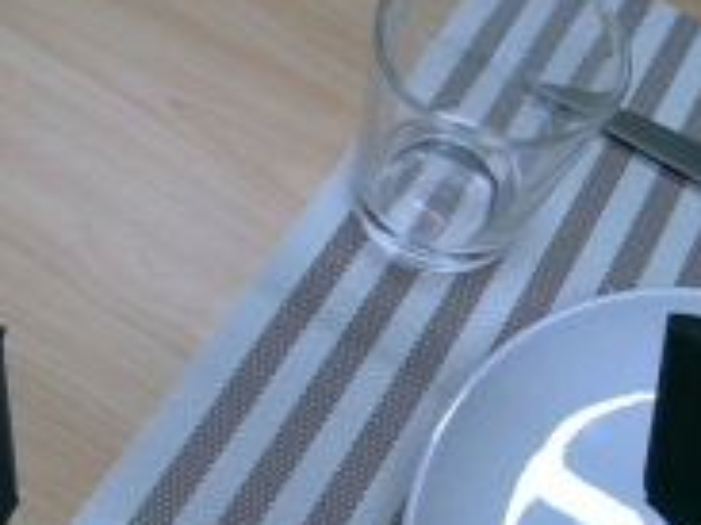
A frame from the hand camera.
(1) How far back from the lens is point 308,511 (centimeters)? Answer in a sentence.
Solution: The estimated depth of point 308,511 from the camera is 25.9 centimeters.
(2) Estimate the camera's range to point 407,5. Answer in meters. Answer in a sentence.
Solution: From the viewpoint of this photo, point 407,5 is 0.264 meters away.
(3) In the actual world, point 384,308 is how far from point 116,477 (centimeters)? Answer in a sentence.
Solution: The distance separating point 384,308 and point 116,477 is roughly 10.8 centimeters.
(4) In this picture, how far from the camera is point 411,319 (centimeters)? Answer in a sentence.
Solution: Point 411,319 has a depth from the camera of 29.5 centimeters.
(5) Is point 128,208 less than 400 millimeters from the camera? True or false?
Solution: True
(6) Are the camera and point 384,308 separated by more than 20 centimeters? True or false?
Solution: True
